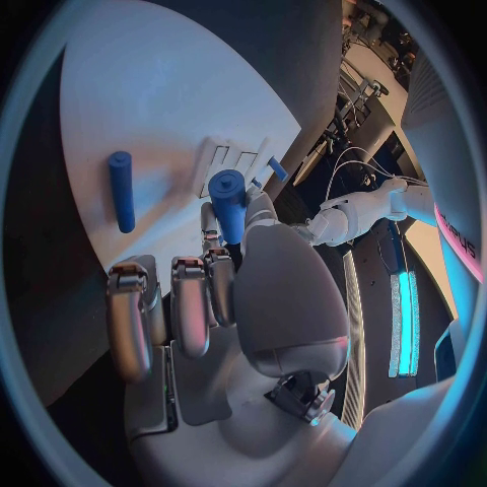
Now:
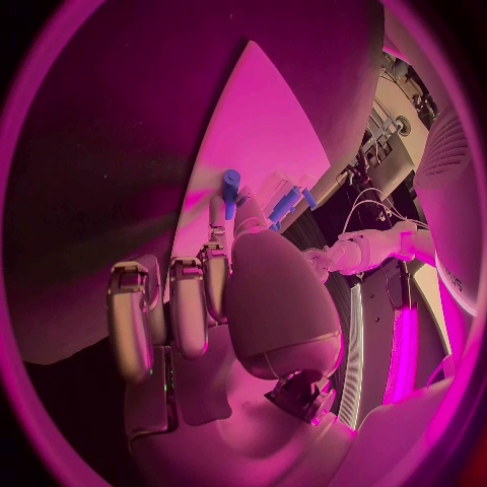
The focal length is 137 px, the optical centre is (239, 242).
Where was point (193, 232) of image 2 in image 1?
[120, 244]
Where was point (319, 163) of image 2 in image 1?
[282, 124]
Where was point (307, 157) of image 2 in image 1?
[260, 114]
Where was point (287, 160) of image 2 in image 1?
[224, 120]
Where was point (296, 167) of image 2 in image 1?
[246, 129]
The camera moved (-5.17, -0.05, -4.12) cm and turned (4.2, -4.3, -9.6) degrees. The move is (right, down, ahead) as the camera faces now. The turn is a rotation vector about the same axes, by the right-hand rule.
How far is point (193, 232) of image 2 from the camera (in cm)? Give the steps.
Match in image 1: (120, 244)
Lens distortion: too large to triangulate
Estimated depth ≈ 15.1 cm
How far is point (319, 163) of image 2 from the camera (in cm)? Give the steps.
Match in image 1: (282, 124)
Lens distortion: too large to triangulate
Estimated depth ≈ 23.7 cm
